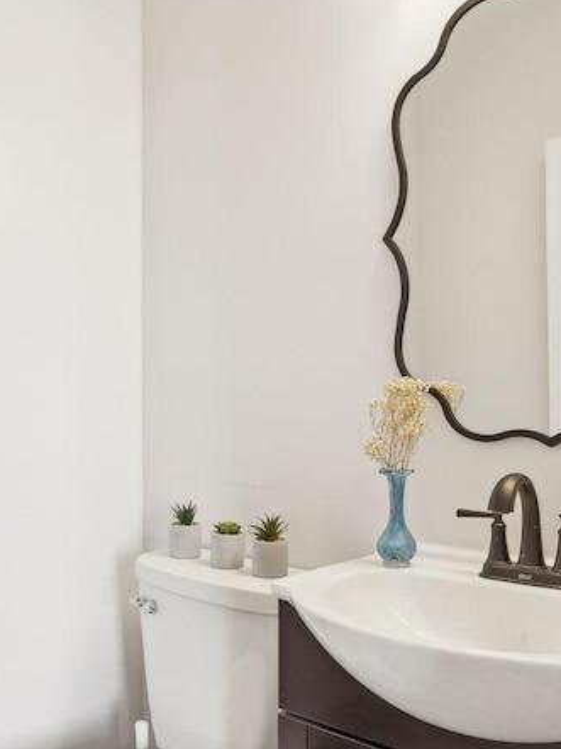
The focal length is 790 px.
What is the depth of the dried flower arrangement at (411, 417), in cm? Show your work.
Edge pixels: (446, 381), (379, 471)
Actual size ~ 19.8 cm
Apparent size = sqrt((446 - 379)**2 + (471 - 381)**2) = 112 px
Distance from the camera = focal length * actual size / apparent size = 790 * 19.8 / 112 = 139.7 cm
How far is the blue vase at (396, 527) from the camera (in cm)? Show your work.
Edge pixels: (396, 469), (396, 567)
Actual size ~ 16.9 cm
Apparent size = 567 - 469 = 98 px
Distance from the camera = focal length * actual size / apparent size = 790 * 16.9 / 98 = 136.2 cm
